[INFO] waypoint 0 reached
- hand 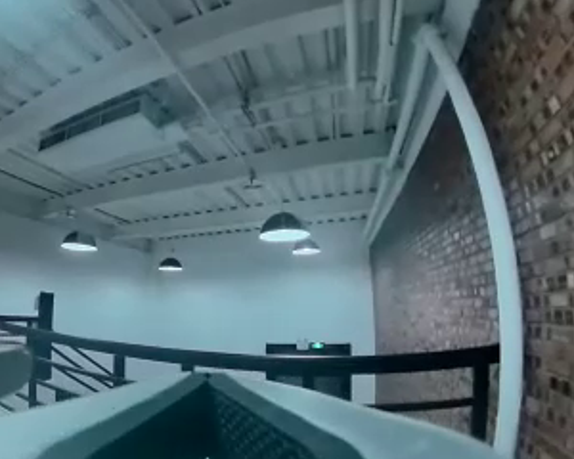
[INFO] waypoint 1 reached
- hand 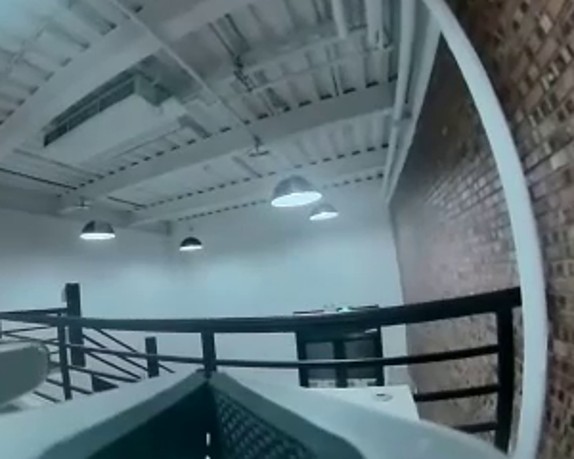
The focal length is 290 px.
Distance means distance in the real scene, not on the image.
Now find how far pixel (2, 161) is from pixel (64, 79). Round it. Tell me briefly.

About 218 centimetres apart.

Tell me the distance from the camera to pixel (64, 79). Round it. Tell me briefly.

164 centimetres, roughly.

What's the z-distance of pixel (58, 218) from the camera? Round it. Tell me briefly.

Roughly 402 centimetres from the viewpoint.

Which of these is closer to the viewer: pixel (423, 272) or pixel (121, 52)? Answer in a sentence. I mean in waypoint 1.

Pixel (121, 52) is closer to the camera.

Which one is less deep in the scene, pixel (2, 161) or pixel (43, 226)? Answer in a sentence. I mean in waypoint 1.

Pixel (2, 161) is closer.

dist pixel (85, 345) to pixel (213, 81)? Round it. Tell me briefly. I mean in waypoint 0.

224 centimetres or so.

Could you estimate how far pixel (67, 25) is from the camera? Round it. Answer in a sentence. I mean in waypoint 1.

It's 136 centimetres away.

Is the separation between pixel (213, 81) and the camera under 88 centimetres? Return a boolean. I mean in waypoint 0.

false

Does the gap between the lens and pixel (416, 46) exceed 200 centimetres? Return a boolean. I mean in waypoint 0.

false

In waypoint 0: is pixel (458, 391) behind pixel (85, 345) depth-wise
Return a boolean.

true

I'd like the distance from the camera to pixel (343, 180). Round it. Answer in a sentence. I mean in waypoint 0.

It's 443 centimetres away.

